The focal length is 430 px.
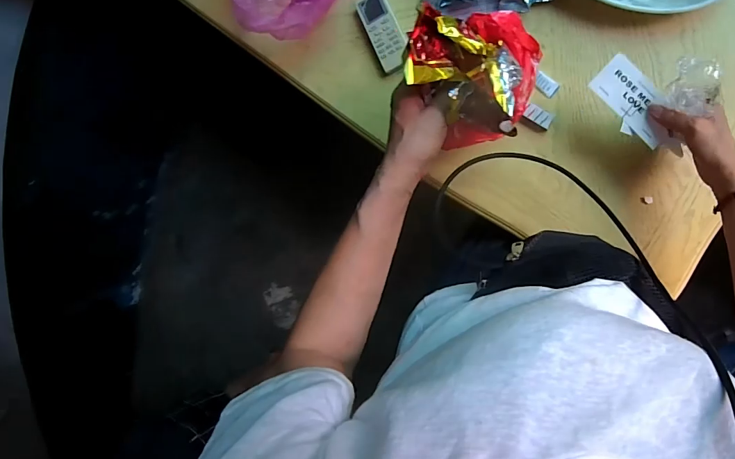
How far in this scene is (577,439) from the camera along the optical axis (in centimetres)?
17.1

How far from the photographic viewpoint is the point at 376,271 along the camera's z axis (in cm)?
40.2

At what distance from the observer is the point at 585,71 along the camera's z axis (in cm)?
44.6

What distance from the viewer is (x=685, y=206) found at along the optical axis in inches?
16.53

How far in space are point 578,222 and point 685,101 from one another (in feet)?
0.696

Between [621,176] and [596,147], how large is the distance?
1.92 inches

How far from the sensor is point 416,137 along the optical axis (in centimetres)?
37.0

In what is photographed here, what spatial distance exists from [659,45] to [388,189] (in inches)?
14.82

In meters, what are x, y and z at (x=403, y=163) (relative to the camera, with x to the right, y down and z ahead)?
(0.031, -0.058, 0.377)

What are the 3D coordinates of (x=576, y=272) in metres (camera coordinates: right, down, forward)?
(0.184, 0.039, 0.347)

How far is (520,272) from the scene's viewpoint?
36.9cm

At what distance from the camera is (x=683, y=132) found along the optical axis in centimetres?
32.3

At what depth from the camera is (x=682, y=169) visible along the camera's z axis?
41.5cm

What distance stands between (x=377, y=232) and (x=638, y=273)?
24.2cm

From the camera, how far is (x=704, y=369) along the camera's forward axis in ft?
0.611

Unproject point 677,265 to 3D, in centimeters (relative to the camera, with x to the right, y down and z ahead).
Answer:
(38.7, 4.9, 43.7)

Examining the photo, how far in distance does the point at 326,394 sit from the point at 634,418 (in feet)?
0.562
